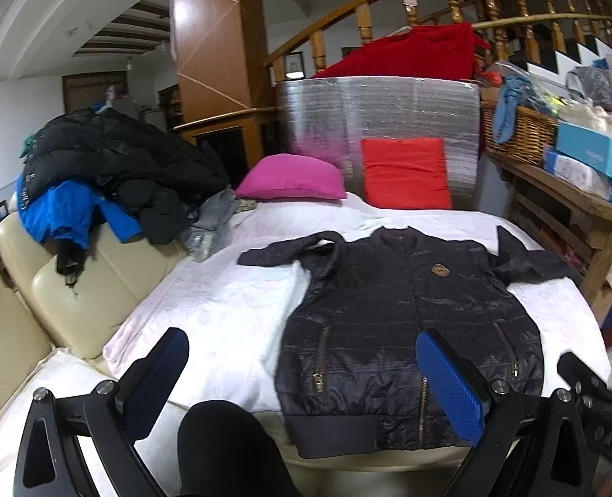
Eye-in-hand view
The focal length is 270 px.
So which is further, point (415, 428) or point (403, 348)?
point (403, 348)
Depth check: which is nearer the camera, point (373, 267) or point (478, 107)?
point (373, 267)
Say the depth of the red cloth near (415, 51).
roughly 92.7 cm
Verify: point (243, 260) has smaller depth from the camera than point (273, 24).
yes
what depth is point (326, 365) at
roughly 39.5 cm
